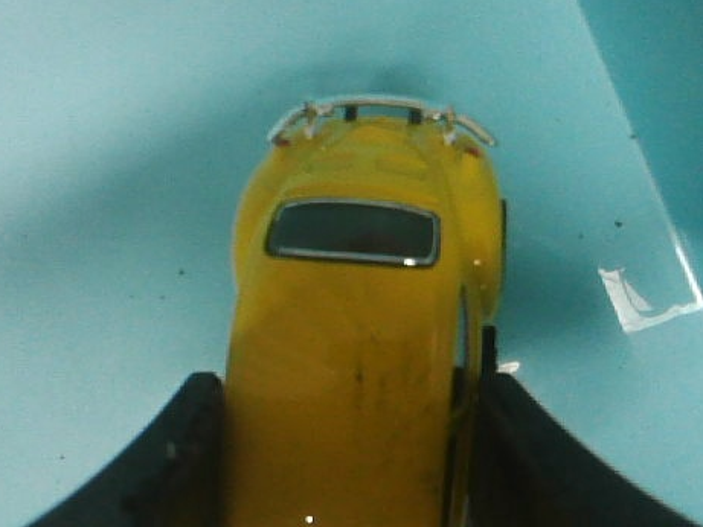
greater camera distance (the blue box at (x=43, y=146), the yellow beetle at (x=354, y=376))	The blue box.
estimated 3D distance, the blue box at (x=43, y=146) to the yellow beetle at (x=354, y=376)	4.1 inches.
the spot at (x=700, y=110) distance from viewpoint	6.0 inches.
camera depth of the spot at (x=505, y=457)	3.6 inches.
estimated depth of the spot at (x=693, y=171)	6.5 inches.
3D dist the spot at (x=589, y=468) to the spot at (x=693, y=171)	4.0 inches.
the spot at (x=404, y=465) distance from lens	3.9 inches.
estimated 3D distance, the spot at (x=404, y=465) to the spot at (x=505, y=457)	0.6 inches.
